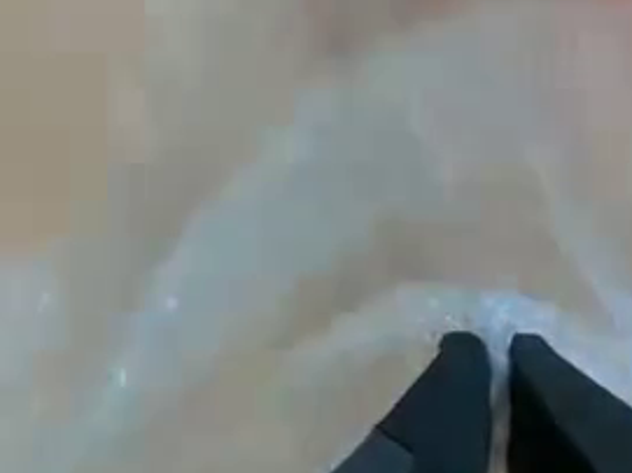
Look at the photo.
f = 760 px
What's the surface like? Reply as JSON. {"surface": "blurry, whitish and tan, with a few shiny spots"}
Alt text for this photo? Two dark gripper fingertips against a blurry, pale, crinkled-looking material.
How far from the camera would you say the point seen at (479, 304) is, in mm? 193
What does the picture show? A blurry close-up of whitish, translucent-looking folds over a tan background, with two black gripper tips at the lower right.
